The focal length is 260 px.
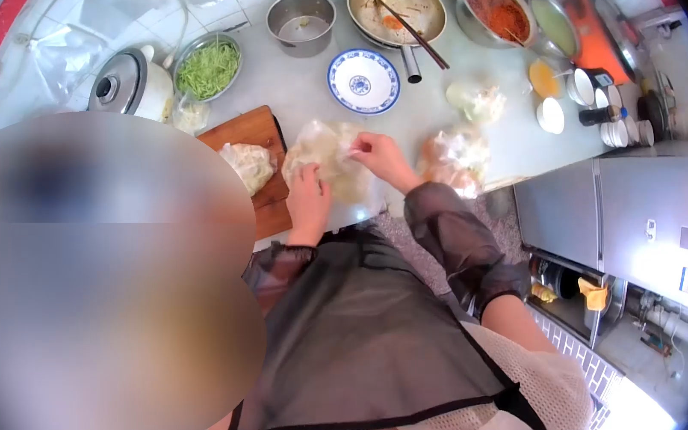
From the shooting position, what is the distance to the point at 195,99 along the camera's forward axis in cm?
52.0

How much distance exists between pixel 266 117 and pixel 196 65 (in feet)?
0.847

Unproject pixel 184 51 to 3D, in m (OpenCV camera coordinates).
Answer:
(-0.415, -0.428, 0.495)

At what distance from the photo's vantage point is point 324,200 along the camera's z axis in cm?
46.3

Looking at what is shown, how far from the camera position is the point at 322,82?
0.554 meters

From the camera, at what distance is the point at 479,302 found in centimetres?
34.1

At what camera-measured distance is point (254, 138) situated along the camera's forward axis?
56.6 centimetres

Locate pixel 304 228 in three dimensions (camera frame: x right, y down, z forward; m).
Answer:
(-0.066, 0.023, 0.437)

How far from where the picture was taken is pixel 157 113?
0.471 m

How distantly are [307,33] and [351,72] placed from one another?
0.180 m

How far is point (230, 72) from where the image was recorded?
21.20 inches

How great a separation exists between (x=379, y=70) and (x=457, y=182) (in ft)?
1.048

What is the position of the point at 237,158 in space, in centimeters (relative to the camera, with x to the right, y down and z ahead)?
(-22.3, -12.0, 51.4)

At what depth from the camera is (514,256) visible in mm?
1449

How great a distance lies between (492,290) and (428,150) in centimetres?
35.7

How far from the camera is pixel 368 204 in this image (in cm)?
58.9

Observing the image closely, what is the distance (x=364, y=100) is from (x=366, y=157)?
0.212 m
